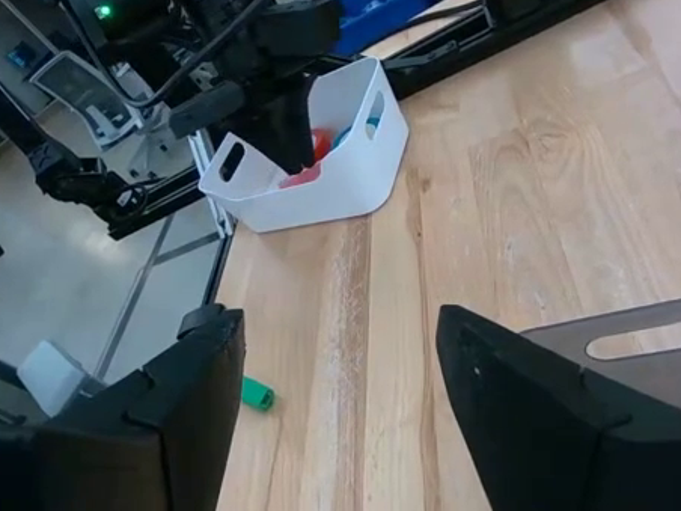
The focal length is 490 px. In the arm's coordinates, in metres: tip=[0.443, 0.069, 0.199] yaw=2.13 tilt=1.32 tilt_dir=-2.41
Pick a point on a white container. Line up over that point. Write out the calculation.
White container: pixel (282, 210)
Where the gripper would land: below the image
Gap right in the image: about -0.127 m
Gap up in the image: about 0.332 m
Image right, in the arm's axes = (cos(yaw), sin(yaw)) = (cos(2.13), sin(2.13)) = (-0.531, 0.848)
Image up, in the arm's axes = (-sin(yaw), cos(yaw)) = (-0.848, -0.531)
Move = gap right * image right + gap up * image up = -0.127 * (-0.531, 0.848) + 0.332 * (-0.848, -0.531) = (-0.214, -0.284) m
Goal = tip + move = (0.443, 0.069) + (-0.214, -0.284) = (0.229, -0.215) m
Distance to move = sqrt((-0.214)^2 + (-0.284)^2) = 0.356 m
Lined up before the move (within 0.02 m)? 0.356 >= 0.02, so no
